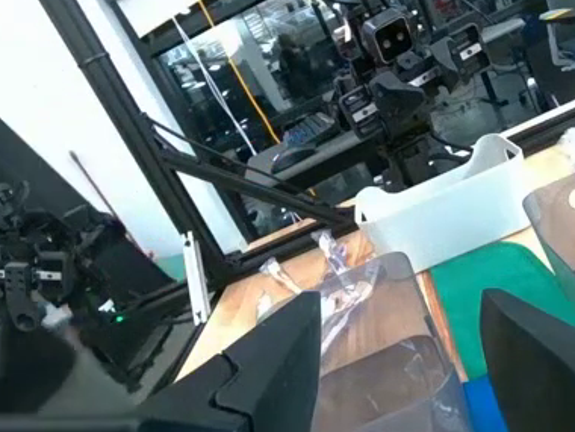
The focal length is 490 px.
Checking: how far is pixel 366,17 from my camera right now in metres? Leave out the unit. 0.580
Depth of pixel 524,319 from the viewer in metres? Leave out the unit. 0.082
What is the distance between the camera and pixel 286,282 in metres? Leave out the unit. 0.694
Please tell me the depth of pixel 468,220 as seen from the camera. Answer in metres. Leave out the unit. 0.512
